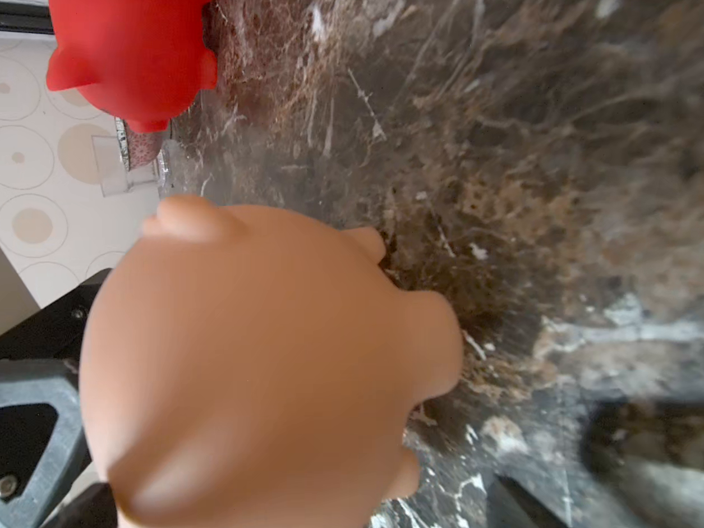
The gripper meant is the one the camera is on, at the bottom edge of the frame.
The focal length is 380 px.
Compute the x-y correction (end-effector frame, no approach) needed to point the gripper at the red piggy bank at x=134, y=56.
Left 0.11 m, then up 0.10 m
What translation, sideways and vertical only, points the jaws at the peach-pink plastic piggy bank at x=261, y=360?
Left 0.01 m, then up 0.03 m
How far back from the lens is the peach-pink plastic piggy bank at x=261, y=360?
0.09 m
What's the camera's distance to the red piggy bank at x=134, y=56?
0.25 m
